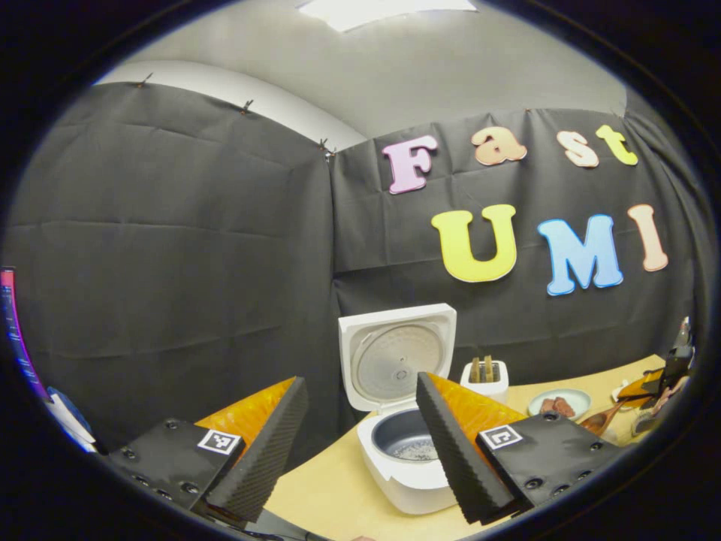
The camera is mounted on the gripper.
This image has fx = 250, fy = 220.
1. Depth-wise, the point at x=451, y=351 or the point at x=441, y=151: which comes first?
It's the point at x=451, y=351.
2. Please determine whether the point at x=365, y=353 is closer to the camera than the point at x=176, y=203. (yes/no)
yes
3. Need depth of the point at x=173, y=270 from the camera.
The depth is 54.3 centimeters.
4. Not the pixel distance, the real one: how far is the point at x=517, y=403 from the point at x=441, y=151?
I'd say 118.0 centimeters.
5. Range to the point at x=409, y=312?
The depth is 44.8 centimeters.
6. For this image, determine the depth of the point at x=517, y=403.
Estimated at 52.9 centimeters.
